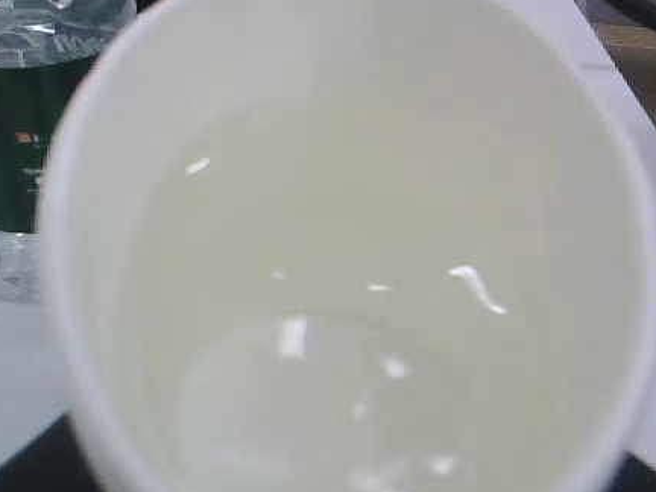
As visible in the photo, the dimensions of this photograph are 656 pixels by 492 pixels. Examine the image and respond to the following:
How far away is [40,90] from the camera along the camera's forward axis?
0.566 ft

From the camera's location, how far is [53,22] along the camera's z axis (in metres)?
0.166

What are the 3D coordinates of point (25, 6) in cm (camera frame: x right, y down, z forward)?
(-6.7, -5.3, 16.2)

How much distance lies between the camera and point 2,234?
0.659ft

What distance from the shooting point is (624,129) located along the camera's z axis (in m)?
0.319

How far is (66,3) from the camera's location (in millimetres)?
164

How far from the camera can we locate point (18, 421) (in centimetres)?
18.9

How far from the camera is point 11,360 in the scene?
0.201 m

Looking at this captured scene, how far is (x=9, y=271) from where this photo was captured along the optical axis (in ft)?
0.690

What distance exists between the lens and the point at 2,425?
0.614 feet

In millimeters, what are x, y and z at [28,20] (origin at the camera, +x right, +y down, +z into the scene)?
(-67, -50, 163)
